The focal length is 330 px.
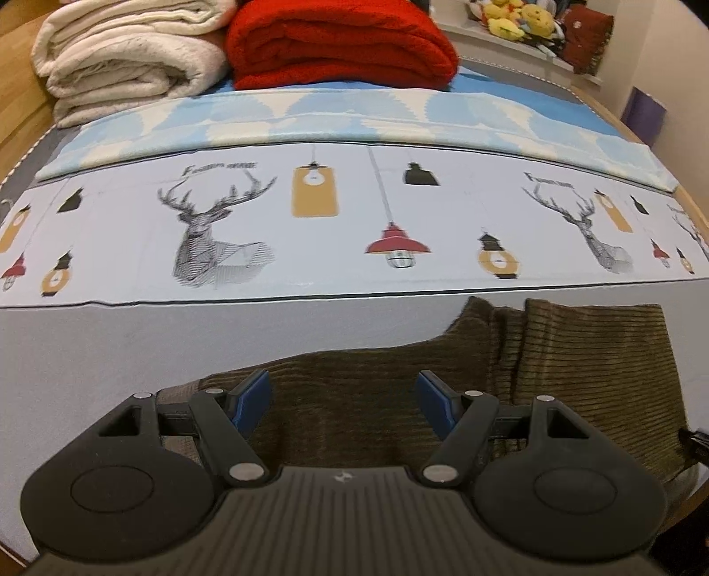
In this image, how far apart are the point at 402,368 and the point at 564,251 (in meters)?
0.34

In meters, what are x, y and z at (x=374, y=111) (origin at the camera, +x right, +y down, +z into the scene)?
(0.058, -0.373, 0.601)

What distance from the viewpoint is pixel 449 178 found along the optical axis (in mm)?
489

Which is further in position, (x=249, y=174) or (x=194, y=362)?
(x=249, y=174)

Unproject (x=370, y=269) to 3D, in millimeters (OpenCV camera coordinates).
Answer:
(27, -29, 370)

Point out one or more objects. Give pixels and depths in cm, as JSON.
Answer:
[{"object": "grey bed sheet", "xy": [89, 354], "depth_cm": 27.8}, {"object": "red blanket", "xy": [341, 40], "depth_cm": 57.4}, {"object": "cream blanket", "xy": [129, 53], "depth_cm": 47.9}]

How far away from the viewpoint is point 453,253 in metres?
0.39

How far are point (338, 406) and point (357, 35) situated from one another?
736 mm

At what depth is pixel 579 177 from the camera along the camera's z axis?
0.56 m

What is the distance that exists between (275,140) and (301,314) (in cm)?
35.3

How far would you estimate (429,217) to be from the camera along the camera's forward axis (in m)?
0.43

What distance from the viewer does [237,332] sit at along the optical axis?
0.31 meters

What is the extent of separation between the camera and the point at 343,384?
25.0cm

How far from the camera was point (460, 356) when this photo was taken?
0.28 m

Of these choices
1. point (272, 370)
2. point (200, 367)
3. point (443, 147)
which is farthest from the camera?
point (443, 147)

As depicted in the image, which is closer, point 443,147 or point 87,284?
point 87,284

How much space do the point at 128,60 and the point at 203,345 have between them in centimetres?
74.1

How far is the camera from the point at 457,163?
518mm
